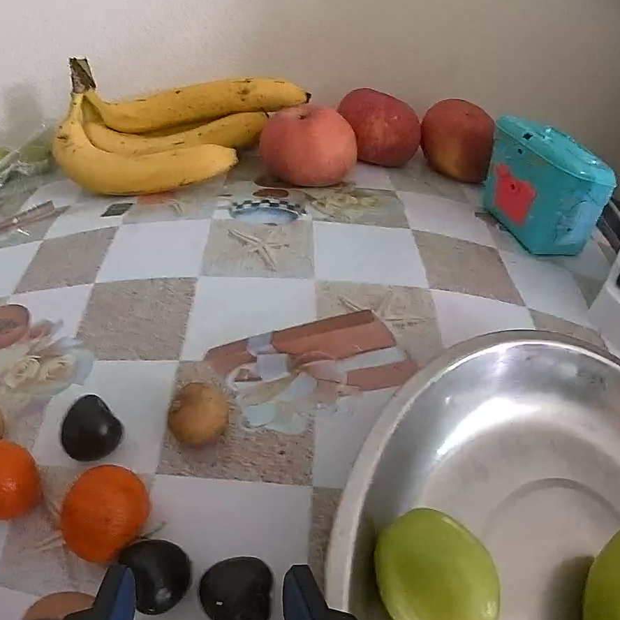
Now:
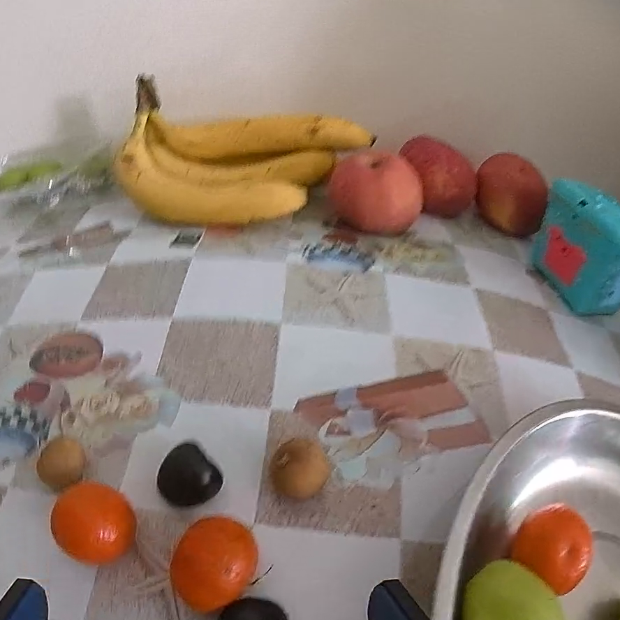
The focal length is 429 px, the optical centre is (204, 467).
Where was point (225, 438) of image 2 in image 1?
[132, 392]
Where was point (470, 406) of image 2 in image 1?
[398, 345]
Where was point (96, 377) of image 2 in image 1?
[21, 346]
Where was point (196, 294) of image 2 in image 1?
[119, 258]
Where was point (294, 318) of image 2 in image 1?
[212, 271]
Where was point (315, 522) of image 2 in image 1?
[218, 470]
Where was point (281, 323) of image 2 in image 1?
[198, 277]
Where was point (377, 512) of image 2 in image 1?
[286, 458]
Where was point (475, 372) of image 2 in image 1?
[406, 311]
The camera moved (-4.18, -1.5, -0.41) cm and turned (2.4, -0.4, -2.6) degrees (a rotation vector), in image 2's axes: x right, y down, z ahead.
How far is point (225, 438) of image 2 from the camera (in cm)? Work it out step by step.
In image 1: (132, 392)
Lens distortion: small
With the camera's turn undone = (132, 392) rotated by (-2.4, 0.4, 2.6) degrees = (139, 407)
Disparity in x = 139 - 225 = -86 px
Pixels from centre = 139 - 204 = -65 px
Depth = (focal length × move right - pixels from centre × move ahead) / disparity = (429 × (-4.18) - (-65) × (-0.41)) / (-86) = (-1793.22 - 26.65) / (-86) = -1819.87 / (-86) = 21.2 cm
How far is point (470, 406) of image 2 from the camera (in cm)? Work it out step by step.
In image 1: (398, 345)
Lens distortion: too large to triangulate
Depth by eye ≈ 19.4 cm
